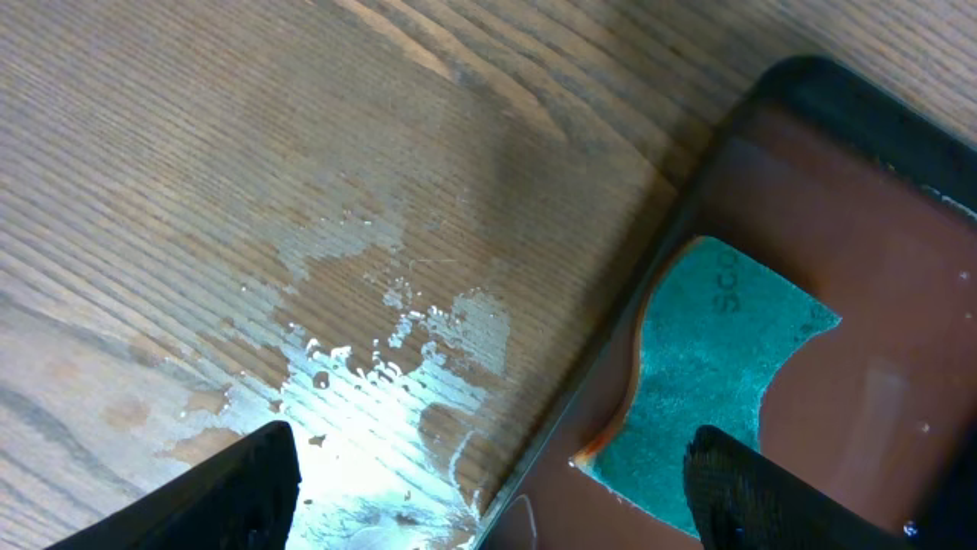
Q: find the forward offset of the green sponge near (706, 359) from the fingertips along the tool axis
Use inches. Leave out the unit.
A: 4.0
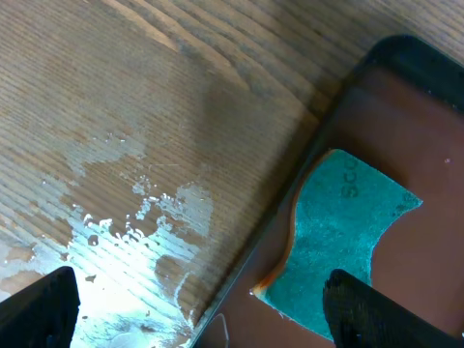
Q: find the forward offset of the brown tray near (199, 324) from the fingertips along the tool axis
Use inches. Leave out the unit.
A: 3.7
